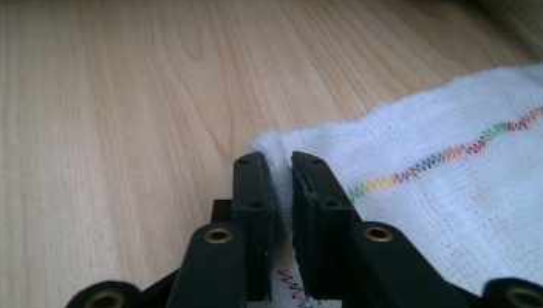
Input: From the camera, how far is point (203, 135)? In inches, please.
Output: Roughly 4.8in.
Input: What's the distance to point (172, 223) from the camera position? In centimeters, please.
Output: Roughly 10.5cm.
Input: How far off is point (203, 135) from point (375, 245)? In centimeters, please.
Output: Roughly 7.7cm.
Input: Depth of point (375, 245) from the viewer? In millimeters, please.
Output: Roughly 65mm.
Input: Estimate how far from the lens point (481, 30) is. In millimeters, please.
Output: Roughly 178mm.
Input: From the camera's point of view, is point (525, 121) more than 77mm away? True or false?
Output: True.
